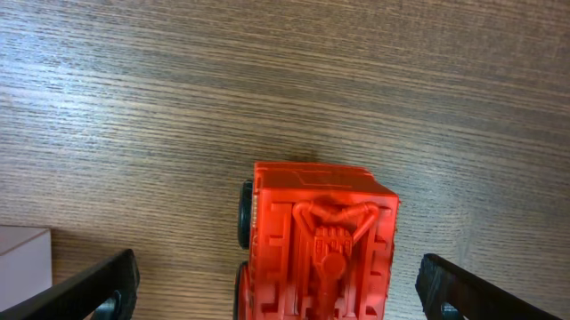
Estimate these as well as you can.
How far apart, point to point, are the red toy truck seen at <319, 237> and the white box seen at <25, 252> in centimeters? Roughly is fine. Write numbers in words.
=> fourteen centimetres
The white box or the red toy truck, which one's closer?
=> the red toy truck
